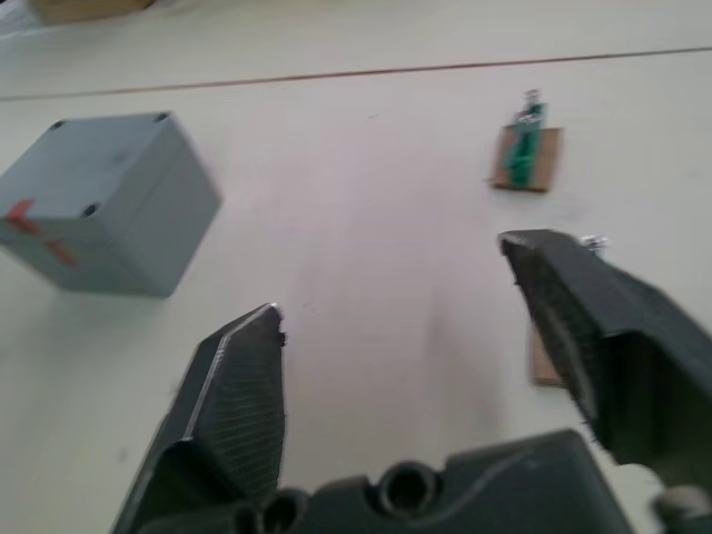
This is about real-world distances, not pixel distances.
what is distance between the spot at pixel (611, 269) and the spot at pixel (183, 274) approx. 17 centimeters
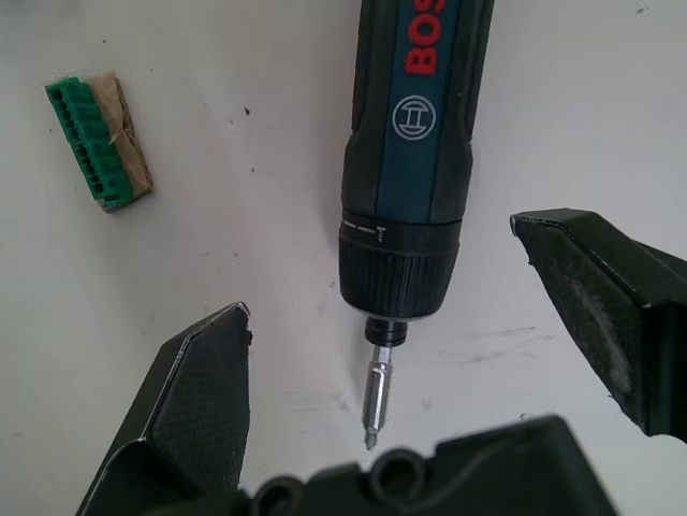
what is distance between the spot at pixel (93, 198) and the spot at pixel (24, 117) approx. 4 centimeters
